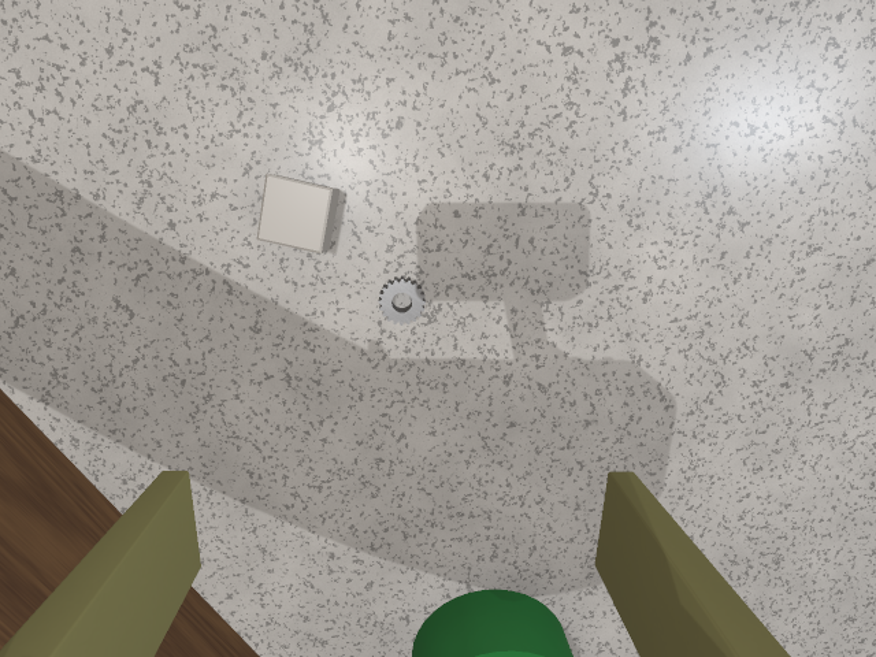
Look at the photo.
In this image, the block sits on the gripper's left.
To center on pixel 219,104, the arm must translate left.
The range from the camera to the block is 24 centimeters.
To point right at the block, the image-frame shift for the gripper is up.
